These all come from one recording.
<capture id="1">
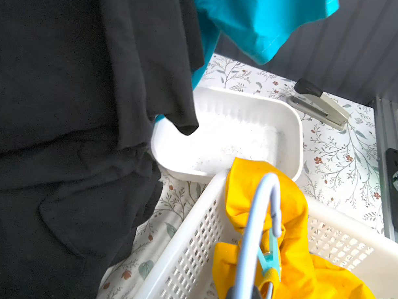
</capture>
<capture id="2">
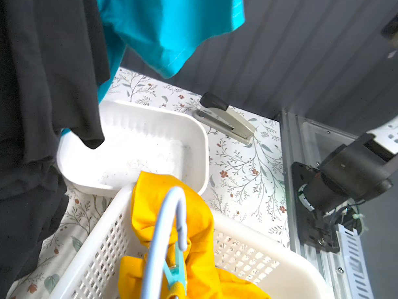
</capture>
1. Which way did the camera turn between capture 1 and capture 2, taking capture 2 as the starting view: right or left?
Left
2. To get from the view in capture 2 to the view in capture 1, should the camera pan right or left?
Left
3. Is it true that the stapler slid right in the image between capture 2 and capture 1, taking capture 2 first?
Yes
